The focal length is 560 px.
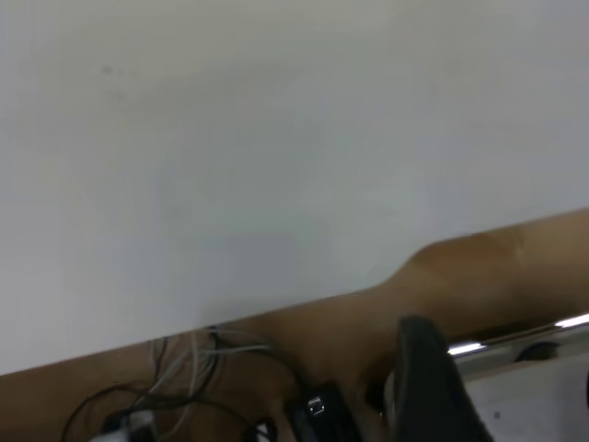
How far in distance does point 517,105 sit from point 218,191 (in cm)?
26.3

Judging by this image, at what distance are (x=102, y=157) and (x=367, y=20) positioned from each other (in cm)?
25.7

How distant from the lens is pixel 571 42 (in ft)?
1.589

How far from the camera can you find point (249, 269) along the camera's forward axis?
47.0 centimetres

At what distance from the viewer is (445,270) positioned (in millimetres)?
1355

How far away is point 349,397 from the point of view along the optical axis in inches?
52.50

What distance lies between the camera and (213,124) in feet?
1.594

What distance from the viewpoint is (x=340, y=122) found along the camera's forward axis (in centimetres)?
48.3

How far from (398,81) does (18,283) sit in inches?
14.24

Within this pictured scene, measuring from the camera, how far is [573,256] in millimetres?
1355

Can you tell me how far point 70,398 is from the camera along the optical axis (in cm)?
136.6

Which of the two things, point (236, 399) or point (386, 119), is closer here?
point (386, 119)

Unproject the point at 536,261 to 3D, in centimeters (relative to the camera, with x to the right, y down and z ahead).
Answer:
(56.0, 7.9, 135.2)

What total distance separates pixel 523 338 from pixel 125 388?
2.999 feet

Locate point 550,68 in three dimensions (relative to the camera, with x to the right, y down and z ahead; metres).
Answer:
(0.212, -0.135, 0.482)

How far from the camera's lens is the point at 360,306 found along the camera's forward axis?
1355 mm

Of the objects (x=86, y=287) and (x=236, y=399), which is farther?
(x=236, y=399)

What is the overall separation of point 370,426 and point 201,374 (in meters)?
0.419

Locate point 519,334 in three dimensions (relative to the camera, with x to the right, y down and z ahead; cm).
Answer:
(47.6, 23.3, 123.8)

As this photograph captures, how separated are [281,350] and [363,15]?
991mm
